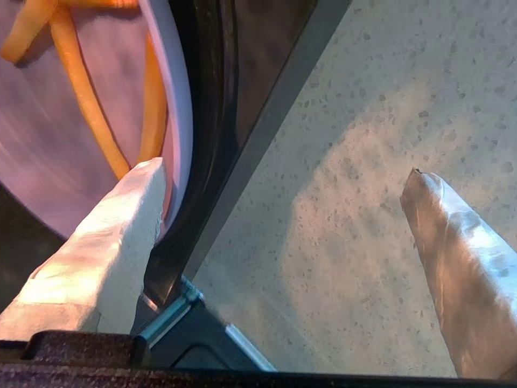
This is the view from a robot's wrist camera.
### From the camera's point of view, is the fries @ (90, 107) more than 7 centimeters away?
Yes.

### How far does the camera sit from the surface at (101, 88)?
18.0 centimeters.

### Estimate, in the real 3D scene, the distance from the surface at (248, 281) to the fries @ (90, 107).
16.3 centimeters.

